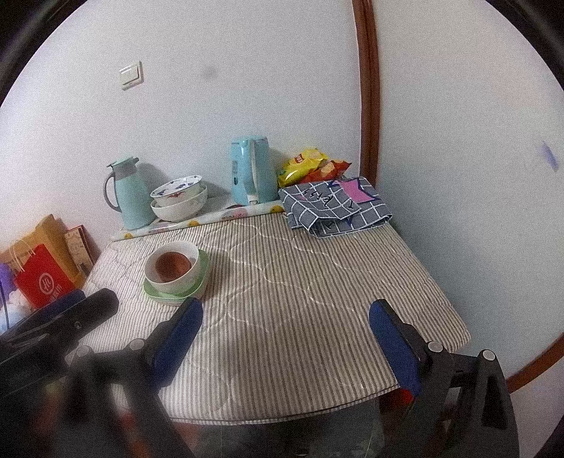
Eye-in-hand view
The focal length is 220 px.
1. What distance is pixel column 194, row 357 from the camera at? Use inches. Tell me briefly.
Estimated at 11.6 inches.
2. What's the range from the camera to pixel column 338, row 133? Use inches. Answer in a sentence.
Its depth is about 27.8 inches.
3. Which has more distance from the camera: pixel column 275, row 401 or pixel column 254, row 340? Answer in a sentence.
Pixel column 254, row 340 is the farther one.
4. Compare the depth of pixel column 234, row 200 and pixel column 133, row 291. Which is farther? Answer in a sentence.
My answer is pixel column 234, row 200.
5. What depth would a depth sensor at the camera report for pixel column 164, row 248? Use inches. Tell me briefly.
About 16.1 inches.
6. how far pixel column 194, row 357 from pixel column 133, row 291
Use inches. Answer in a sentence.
I'd say 9.9 inches.
